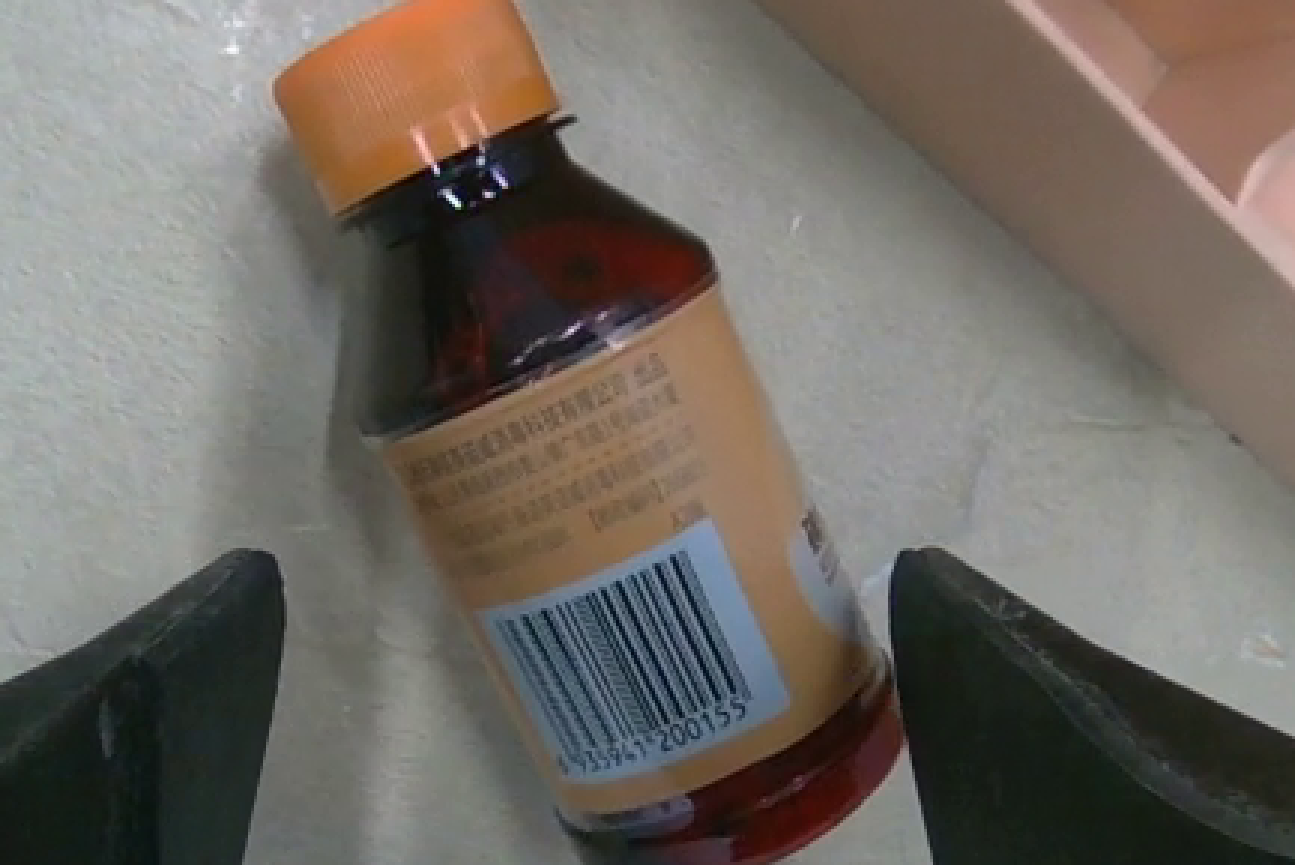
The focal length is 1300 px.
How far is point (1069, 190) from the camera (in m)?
0.170
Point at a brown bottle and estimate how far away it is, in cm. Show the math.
Position in the image: (569, 426)
Endpoints: (394, 9), (760, 864)
Span in pixels = sqrt((760 - 394)**2 + (864 - 9)**2) = 930 px
Actual span ~ 9.7 cm
Depth = focal length * actual span / span in pixels = 1300 * 9.7 / 930 = 13.6 cm
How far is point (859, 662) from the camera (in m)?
0.146
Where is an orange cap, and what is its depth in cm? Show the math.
Position in the image: (429, 76)
Endpoints: (296, 144), (528, 33)
Span in pixels = sqrt((528 - 296)**2 + (144 - 33)**2) = 257 px
Actual span ~ 2.7 cm
Depth = focal length * actual span / span in pixels = 1300 * 2.7 / 257 = 13.7 cm
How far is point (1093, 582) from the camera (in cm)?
20.2
